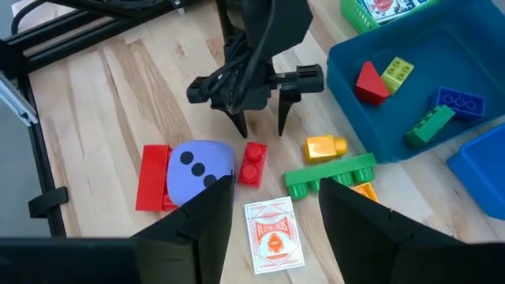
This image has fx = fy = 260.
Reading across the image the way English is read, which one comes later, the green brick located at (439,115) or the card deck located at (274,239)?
the green brick
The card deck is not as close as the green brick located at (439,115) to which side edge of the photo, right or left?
right
